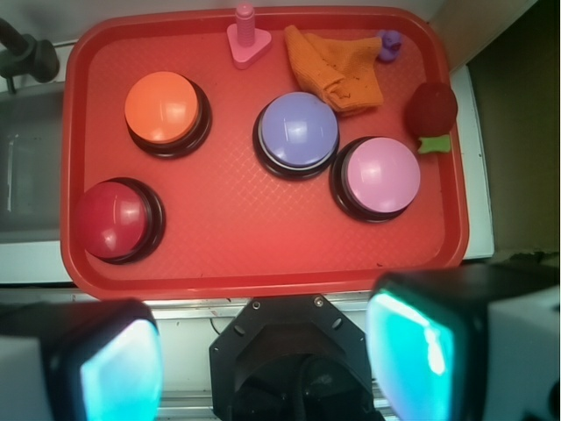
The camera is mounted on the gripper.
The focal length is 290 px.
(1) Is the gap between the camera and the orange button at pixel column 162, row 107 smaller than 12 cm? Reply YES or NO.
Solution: NO
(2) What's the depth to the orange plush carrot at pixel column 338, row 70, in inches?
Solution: Depth: 10.9 in.
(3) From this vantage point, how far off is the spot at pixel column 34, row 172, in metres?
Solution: Looks like 0.301 m.
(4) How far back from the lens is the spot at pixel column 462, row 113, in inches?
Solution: Somewhere near 12.4 in.
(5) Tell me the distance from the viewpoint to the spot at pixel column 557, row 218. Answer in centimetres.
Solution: I'd say 22.5 cm.
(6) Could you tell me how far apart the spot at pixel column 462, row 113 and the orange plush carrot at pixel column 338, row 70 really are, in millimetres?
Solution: My estimate is 159 mm.
